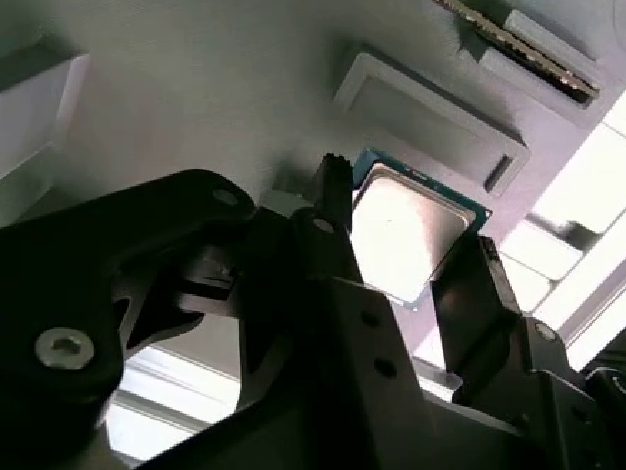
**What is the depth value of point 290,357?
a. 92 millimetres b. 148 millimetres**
a

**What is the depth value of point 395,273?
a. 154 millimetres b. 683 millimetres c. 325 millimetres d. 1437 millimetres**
a

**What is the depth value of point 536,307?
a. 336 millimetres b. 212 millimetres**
b

